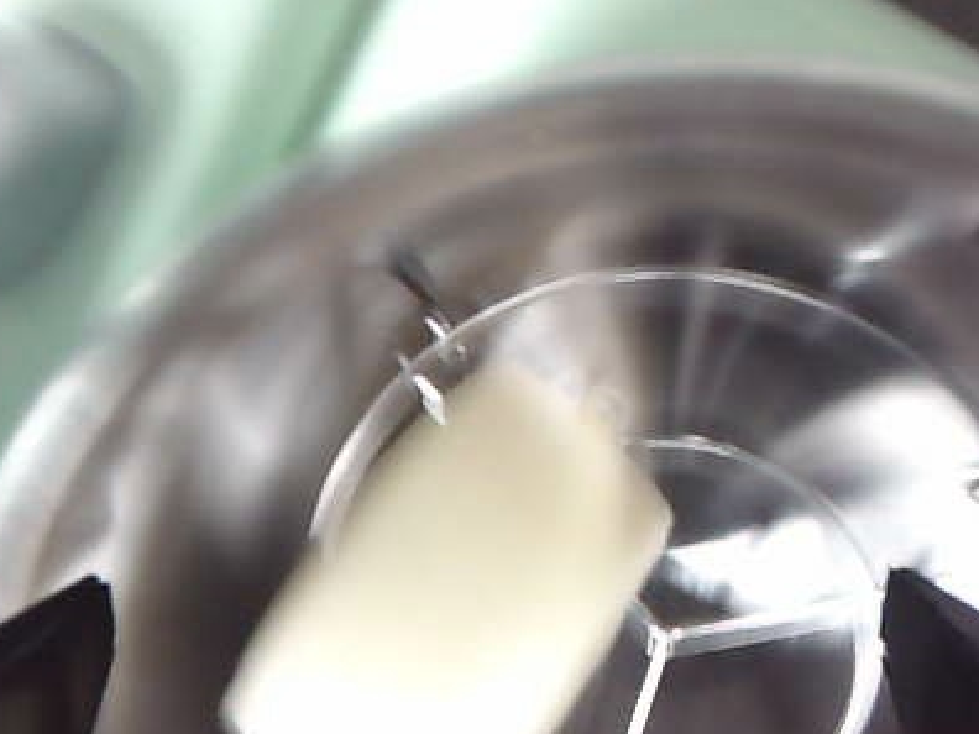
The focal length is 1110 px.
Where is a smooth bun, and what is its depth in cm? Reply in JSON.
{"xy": [456, 621], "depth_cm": 13.3}
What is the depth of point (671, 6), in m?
0.169
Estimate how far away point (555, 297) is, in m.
0.176
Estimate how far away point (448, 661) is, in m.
0.133
